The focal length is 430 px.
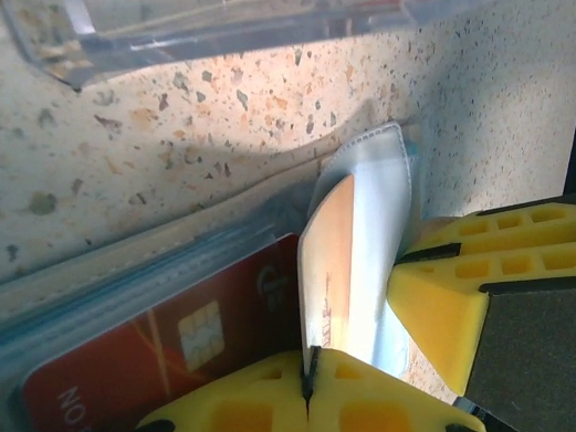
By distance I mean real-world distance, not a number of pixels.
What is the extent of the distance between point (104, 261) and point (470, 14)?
16.9 centimetres

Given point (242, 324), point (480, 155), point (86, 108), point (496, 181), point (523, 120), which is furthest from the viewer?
point (523, 120)

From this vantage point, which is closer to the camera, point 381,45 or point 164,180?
point 164,180

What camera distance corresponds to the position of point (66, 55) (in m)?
0.061

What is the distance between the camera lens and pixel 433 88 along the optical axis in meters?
0.158

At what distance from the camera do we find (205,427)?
0.064 metres

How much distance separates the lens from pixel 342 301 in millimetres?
120

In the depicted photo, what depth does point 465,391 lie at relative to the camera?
4.83 inches

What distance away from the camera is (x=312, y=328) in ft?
0.313

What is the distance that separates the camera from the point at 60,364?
0.061m

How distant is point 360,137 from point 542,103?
0.843ft

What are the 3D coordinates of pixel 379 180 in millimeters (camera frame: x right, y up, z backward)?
(29, 11, -134)

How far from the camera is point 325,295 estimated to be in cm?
10.4

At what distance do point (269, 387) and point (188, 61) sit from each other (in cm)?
5.9

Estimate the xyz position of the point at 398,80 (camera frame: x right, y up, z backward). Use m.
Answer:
(0.035, 0.043, -0.136)

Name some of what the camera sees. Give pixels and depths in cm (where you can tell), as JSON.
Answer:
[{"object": "clear plastic box", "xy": [227, 10]}, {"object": "red card", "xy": [160, 364], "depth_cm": 7.5}]

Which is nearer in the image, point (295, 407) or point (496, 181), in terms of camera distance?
point (295, 407)

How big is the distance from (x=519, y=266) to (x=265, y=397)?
0.289 ft
